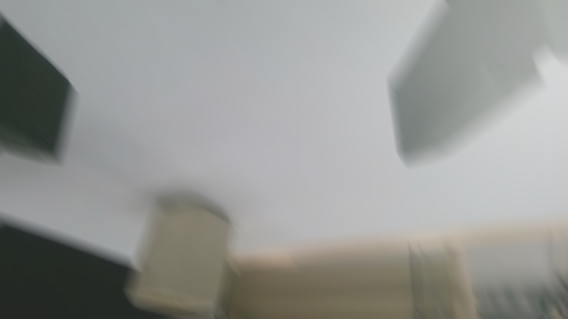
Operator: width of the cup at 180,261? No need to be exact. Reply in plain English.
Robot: Side to side, the width of the cup at 180,261 is about 4 inches.
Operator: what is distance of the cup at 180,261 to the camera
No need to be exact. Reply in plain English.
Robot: Measured from the camera, the cup at 180,261 is 13 inches away.
